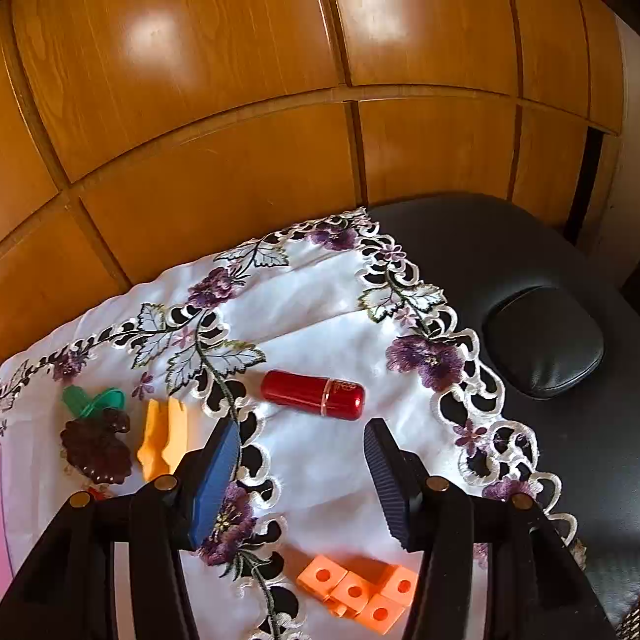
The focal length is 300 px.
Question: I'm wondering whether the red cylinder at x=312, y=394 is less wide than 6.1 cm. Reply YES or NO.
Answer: YES

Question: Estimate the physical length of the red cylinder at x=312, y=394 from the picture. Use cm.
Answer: 7.5 cm

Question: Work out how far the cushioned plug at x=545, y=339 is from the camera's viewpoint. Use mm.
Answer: 209 mm

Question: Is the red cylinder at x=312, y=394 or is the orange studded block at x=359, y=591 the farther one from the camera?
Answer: The red cylinder

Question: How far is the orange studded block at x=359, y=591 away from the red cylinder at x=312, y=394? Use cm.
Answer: 12.8 cm

